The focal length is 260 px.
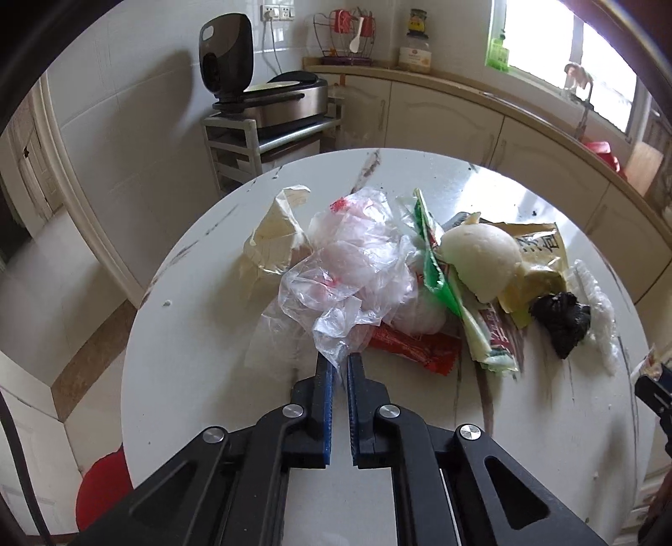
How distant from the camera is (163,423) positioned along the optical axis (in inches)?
4.67

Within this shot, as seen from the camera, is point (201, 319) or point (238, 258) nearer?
point (201, 319)

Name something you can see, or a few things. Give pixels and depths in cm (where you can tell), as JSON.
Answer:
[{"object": "cooker", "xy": [273, 105], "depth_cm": 59.0}, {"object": "green-edged wrapper", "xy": [441, 277], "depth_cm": 13.0}, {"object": "beige torn bag", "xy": [277, 235], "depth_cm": 16.2}, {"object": "round white marble table", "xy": [189, 357], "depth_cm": 14.6}, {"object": "red wrapper", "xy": [416, 349], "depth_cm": 13.7}, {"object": "red stool", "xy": [105, 492]}]

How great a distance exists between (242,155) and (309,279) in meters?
0.699

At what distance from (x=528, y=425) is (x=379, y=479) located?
0.098 meters

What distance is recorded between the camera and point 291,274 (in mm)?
130

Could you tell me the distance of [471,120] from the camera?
633 mm

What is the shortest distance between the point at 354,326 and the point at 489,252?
0.084 meters

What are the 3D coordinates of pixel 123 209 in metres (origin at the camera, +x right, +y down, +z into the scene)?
(-0.653, -0.259, 0.609)

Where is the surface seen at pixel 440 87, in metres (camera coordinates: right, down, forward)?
(0.335, -0.654, 0.613)

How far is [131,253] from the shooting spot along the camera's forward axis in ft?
2.320

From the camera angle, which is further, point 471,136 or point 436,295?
point 471,136

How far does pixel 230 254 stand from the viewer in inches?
7.94

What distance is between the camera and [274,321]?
13.5 cm

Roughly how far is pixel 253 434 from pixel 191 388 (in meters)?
0.090

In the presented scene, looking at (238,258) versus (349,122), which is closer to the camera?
(238,258)

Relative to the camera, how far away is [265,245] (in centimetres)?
16.4

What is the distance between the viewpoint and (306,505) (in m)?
0.099
